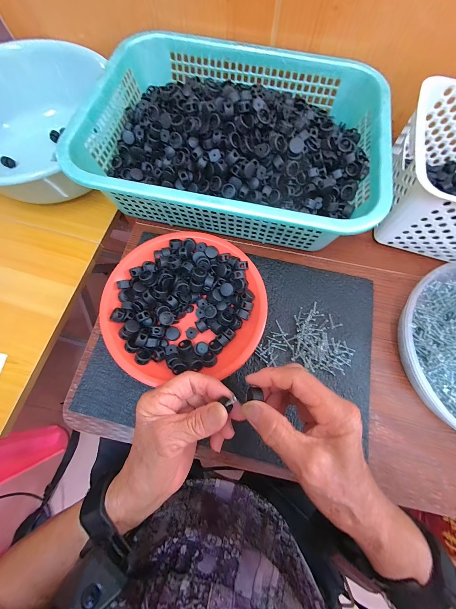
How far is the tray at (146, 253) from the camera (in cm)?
28.9
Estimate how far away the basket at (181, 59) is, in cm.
33.4
